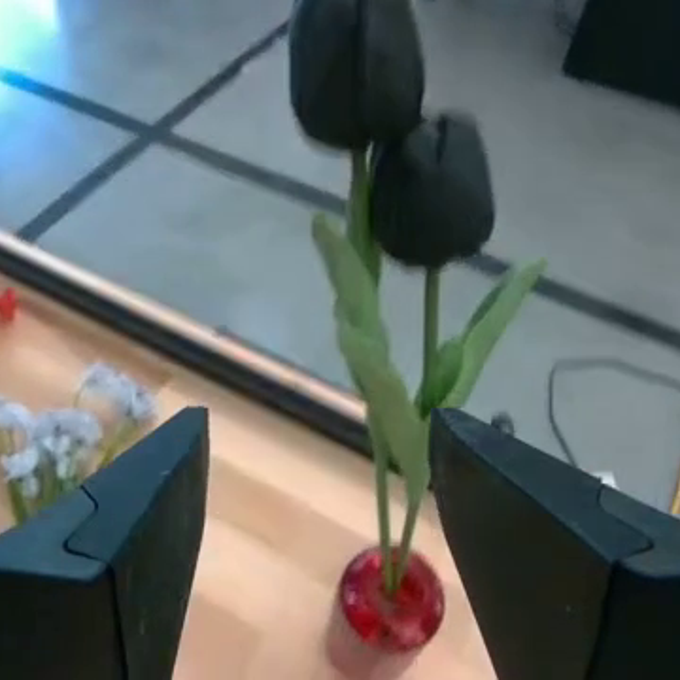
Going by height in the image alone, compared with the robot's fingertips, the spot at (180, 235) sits higher.
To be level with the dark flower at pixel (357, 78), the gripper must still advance 0.06 m.
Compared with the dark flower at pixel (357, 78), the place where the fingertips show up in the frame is lower.
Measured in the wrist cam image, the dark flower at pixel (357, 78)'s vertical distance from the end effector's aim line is 0.06 m up.
